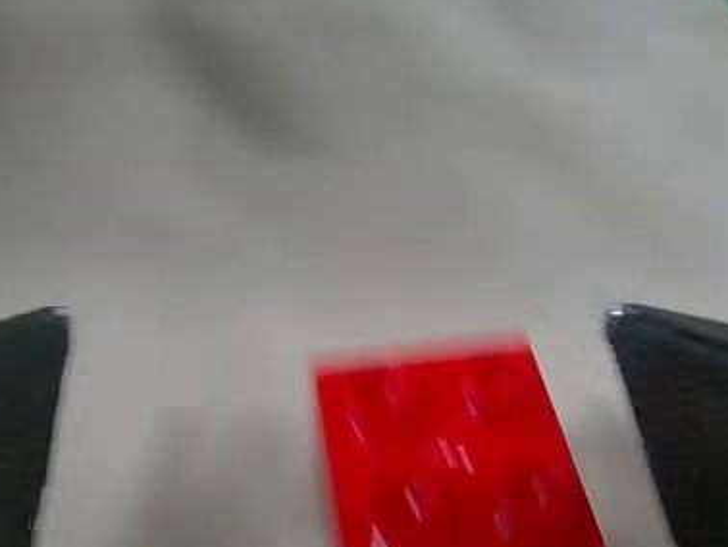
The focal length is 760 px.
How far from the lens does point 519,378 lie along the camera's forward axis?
0.365 ft

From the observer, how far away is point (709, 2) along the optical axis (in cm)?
23.0

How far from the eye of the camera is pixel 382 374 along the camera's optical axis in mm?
110

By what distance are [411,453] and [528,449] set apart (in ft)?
0.052

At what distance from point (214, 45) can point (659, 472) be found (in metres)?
0.160

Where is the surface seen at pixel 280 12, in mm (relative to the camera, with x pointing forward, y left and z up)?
(216, 24, 76)

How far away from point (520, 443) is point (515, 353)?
14mm

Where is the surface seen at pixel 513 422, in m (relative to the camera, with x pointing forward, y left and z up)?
(0.107, -0.020, -0.020)

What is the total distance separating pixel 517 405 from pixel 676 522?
0.025 m

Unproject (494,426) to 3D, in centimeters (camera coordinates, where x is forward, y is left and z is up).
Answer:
(10.7, -1.7, -2.1)

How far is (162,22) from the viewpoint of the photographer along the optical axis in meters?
0.210

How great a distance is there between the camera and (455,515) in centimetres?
9.9

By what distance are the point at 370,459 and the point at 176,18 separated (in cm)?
15.7

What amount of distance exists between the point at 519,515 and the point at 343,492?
0.073ft

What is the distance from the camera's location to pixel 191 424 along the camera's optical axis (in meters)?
0.124

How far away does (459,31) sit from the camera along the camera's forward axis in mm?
214

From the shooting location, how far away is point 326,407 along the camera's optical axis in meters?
0.106

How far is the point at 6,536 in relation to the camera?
0.073 m
